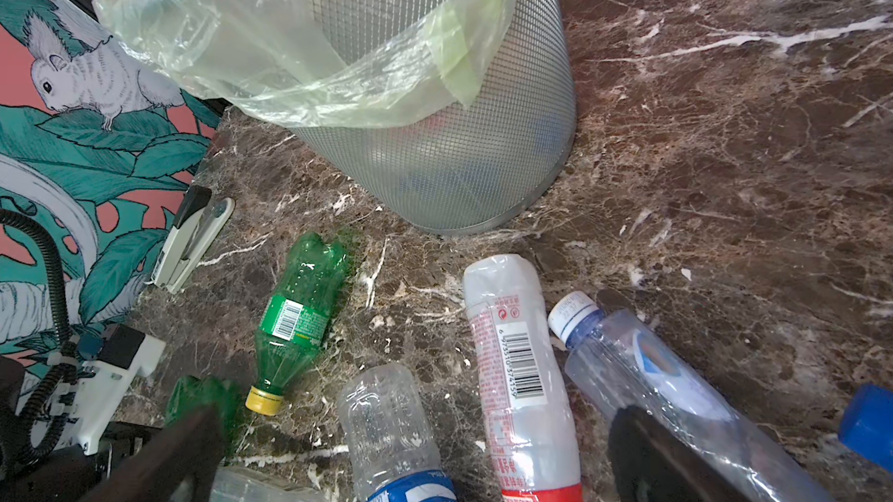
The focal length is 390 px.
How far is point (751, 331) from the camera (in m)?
0.237
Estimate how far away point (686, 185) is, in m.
0.292
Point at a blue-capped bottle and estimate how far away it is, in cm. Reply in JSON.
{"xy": [403, 486], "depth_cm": 24.1}
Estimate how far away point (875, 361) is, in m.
0.207
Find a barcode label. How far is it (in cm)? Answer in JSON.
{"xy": [519, 362], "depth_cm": 24.2}
